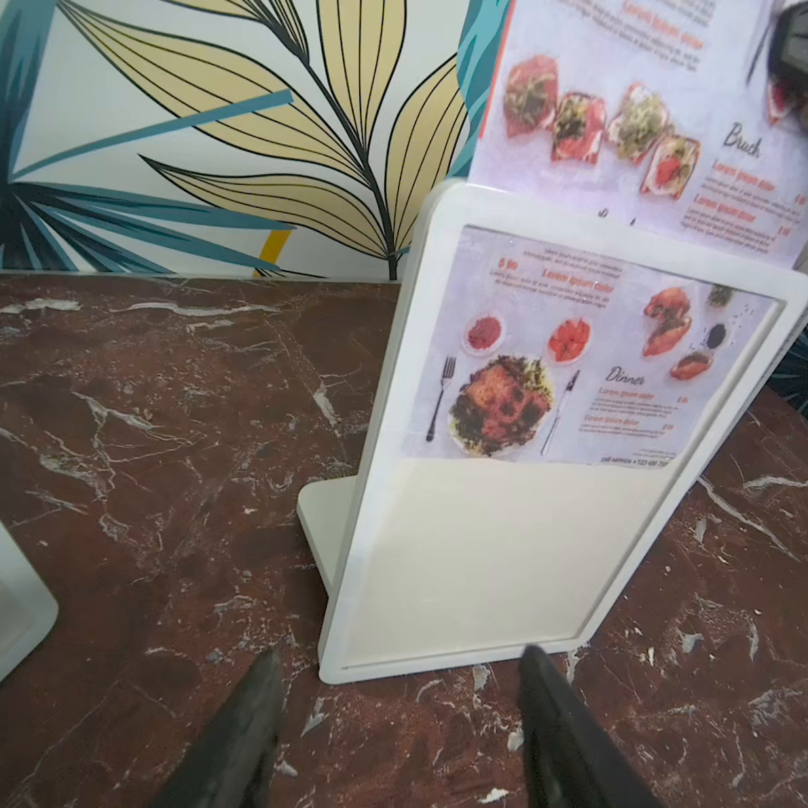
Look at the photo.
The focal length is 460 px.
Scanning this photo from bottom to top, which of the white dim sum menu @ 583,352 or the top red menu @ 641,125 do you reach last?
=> the top red menu
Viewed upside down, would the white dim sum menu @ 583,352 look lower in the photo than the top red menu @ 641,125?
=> no
